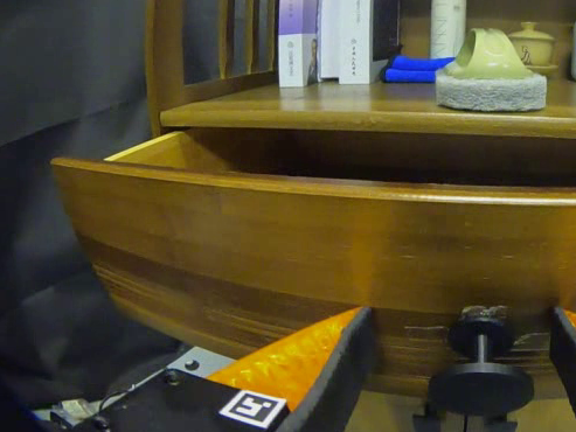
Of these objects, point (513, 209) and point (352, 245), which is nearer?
point (513, 209)

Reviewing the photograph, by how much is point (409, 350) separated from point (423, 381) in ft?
0.09

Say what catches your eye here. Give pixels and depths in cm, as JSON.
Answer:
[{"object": "knob", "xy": [480, 385], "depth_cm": 10.8}]

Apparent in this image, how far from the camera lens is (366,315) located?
0.14m

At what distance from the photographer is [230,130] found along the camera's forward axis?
0.35m

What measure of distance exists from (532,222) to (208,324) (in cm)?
17.7

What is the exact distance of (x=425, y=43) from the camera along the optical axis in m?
0.46

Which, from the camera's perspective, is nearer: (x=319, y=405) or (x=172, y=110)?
(x=319, y=405)

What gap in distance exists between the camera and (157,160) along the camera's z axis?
28.1 cm

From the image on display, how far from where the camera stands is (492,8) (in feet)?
1.31

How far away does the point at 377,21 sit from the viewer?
14.34 inches

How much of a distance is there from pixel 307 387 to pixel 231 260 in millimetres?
82

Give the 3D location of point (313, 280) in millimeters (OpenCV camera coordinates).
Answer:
(9, 30, 156)

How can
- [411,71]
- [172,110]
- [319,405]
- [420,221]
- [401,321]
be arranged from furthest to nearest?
[411,71] > [172,110] > [401,321] > [420,221] > [319,405]

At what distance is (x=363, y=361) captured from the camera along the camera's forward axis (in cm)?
13.8

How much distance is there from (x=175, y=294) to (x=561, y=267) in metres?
0.19

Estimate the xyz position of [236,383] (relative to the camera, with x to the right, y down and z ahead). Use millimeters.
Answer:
(-22, 56, 105)

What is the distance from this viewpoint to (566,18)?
35.1cm
